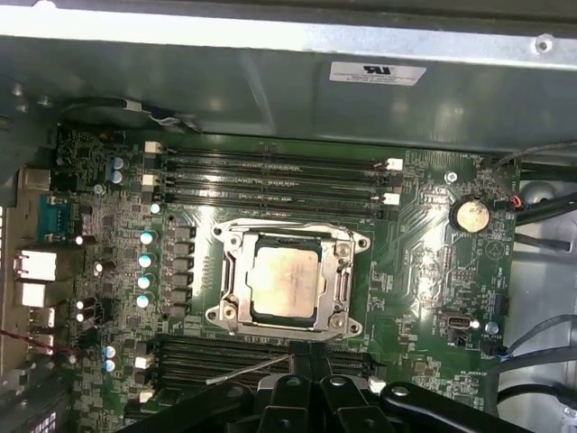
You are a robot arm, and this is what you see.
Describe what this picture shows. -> A robot gripper reaches into a metal computer case holding a green motherboard with a processor in its socket, memory slots, a coin battery and black cables.
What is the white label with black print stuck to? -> the metal wall of the case
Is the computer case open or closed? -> open
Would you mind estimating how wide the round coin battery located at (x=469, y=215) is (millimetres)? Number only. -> 24
